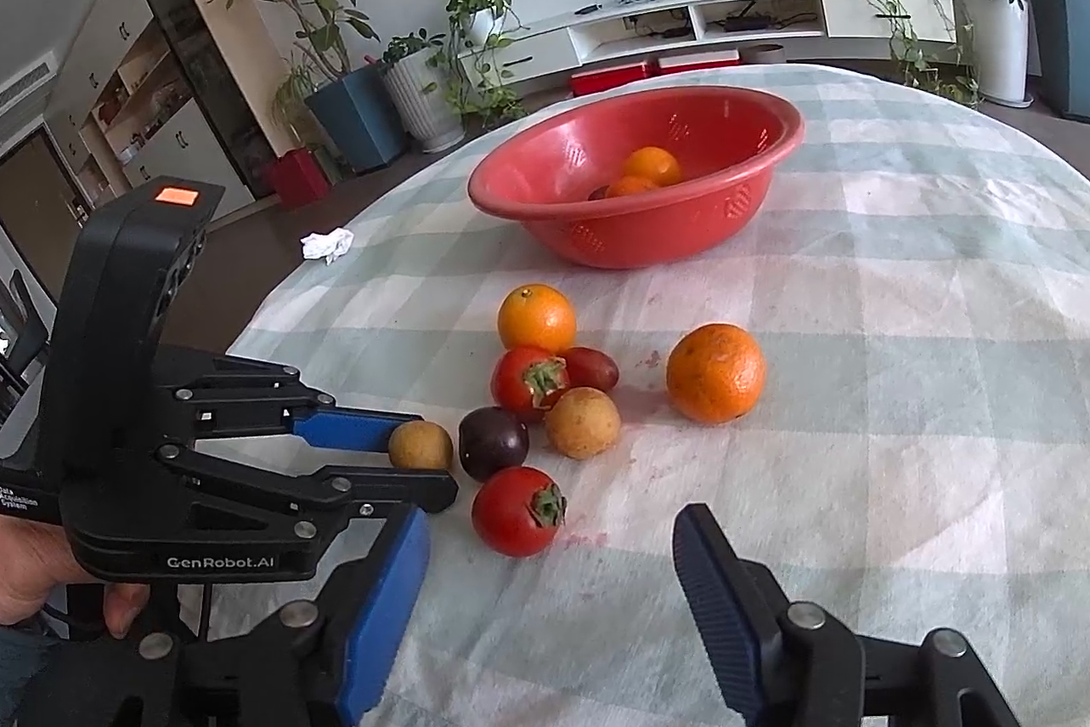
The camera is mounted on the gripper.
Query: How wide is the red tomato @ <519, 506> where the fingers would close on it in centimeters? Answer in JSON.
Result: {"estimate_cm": 3.1}
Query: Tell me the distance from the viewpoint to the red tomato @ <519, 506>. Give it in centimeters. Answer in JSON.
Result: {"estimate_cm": 16.7}
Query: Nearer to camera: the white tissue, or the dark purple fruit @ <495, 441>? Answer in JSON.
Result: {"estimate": "dark purple fruit"}
